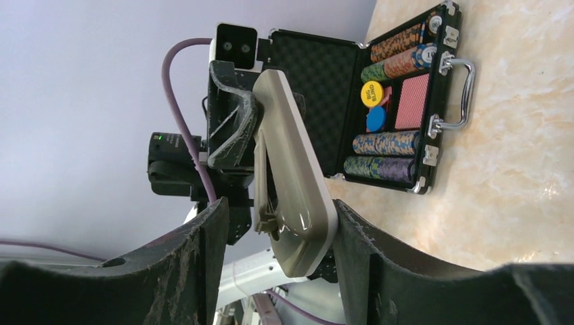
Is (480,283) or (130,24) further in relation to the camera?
(130,24)

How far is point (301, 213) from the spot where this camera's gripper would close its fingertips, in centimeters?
2.7

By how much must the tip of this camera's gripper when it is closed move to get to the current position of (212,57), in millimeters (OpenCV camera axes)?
(-72, -129, 147)

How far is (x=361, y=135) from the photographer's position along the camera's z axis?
57.5cm

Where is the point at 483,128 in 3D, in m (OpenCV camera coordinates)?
(0.263, -0.047, 0.388)

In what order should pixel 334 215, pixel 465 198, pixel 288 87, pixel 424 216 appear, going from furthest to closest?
1. pixel 424 216
2. pixel 465 198
3. pixel 288 87
4. pixel 334 215

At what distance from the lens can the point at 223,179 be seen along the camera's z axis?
33.4 centimetres

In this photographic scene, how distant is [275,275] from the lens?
18.62 inches

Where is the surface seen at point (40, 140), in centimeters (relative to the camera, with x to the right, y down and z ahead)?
(-51.1, -5.0, 60.0)

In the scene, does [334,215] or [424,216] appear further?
[424,216]

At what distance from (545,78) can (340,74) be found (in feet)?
1.222

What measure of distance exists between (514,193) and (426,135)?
0.435 feet

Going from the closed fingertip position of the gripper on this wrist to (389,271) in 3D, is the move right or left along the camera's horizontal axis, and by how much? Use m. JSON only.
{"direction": "right", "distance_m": 0.027}

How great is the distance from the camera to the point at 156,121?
65.0 cm

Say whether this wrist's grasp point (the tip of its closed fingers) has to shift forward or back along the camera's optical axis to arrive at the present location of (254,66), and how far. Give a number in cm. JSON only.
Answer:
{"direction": "forward", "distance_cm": 15.8}

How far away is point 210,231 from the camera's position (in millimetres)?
107

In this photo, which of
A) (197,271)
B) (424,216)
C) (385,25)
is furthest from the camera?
(385,25)

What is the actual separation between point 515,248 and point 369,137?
0.275 m

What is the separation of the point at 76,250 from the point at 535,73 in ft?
2.970

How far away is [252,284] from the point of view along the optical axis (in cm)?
47.6

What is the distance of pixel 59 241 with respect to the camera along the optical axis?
65.8cm

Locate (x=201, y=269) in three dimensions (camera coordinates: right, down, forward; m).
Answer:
(-0.028, 0.035, 0.096)

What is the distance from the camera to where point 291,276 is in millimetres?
140

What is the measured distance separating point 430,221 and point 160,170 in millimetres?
381

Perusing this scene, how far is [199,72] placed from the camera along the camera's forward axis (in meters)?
0.649

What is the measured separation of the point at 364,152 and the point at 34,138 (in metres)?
0.669

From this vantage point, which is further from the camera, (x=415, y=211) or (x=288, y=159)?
(x=415, y=211)
